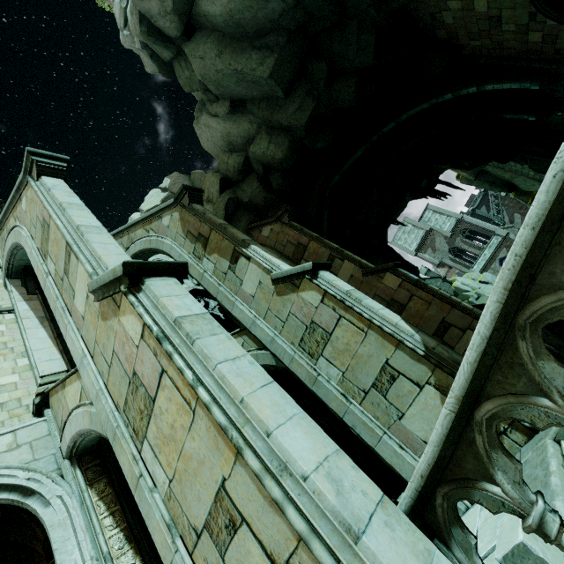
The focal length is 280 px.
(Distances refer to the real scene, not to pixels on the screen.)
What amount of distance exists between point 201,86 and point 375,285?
45.5 ft

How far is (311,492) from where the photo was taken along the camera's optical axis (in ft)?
6.82

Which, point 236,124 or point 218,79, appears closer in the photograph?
point 218,79

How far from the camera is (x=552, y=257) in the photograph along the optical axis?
169 centimetres

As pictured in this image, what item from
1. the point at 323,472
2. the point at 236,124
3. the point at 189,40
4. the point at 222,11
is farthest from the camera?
the point at 236,124

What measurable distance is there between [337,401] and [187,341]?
4718 millimetres

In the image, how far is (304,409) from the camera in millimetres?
14711

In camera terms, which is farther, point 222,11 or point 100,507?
point 222,11

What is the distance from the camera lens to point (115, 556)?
530 centimetres

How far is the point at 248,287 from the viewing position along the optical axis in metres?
8.41

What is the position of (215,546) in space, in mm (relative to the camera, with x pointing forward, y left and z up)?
(2750, 649, -2582)

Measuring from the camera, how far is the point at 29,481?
600 centimetres

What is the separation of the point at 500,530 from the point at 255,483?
2505 millimetres

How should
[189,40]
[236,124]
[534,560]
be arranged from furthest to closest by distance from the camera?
[236,124] > [189,40] > [534,560]

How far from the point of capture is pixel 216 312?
596 inches

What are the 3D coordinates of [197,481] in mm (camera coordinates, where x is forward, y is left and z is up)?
(2895, 864, -2049)

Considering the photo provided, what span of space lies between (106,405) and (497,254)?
51002 millimetres

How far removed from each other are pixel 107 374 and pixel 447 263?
168 ft

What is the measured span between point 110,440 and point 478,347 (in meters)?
4.96

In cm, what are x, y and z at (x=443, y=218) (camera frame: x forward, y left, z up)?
(4691, -2690, 1063)

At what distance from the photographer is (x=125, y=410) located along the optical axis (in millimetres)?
4023

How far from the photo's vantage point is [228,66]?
12.0 meters

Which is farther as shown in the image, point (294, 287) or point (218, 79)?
point (218, 79)
